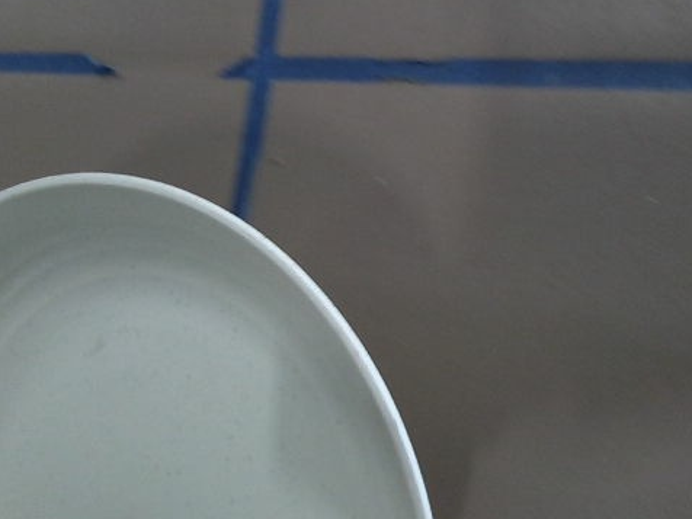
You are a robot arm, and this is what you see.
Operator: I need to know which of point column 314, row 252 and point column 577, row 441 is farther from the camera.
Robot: point column 314, row 252
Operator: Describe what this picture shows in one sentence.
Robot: A pale, round, shallow dish, partly cut off by the frame, is seen from above with a brownish-grey surface and strips of blue tape behind it.
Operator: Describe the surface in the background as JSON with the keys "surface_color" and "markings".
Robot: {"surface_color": "brownish-grey", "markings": "strips of blue tape"}
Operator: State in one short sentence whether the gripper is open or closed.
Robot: No gripper fingers are visible, so its state can't be told.
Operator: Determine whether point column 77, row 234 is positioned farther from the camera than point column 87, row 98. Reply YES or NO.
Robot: NO
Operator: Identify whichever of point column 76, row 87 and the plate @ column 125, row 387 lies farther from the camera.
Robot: point column 76, row 87
